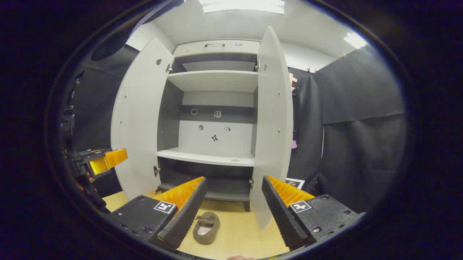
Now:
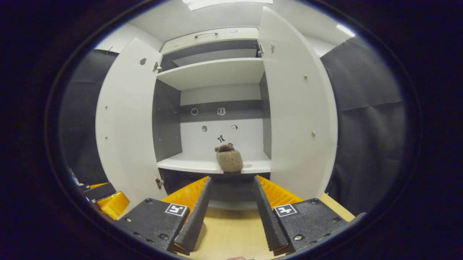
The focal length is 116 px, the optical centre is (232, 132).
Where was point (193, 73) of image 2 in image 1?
[199, 79]
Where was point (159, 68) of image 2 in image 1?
[170, 69]
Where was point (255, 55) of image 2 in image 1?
[253, 68]
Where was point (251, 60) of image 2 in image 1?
[248, 73]
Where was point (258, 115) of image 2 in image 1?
[249, 121]
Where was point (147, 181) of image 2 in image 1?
[146, 166]
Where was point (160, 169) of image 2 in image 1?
[158, 158]
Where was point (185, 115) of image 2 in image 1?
[185, 114]
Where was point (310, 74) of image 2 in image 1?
[281, 92]
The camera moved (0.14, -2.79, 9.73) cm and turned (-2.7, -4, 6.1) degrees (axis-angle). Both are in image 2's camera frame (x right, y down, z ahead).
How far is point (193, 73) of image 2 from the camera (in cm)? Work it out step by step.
Match in image 1: (199, 79)
Lens distortion: too large to triangulate
Estimated depth ≈ 44.4 cm
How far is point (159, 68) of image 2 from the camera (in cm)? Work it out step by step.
Match in image 1: (170, 69)
Lens distortion: too large to triangulate
Estimated depth ≈ 38.6 cm
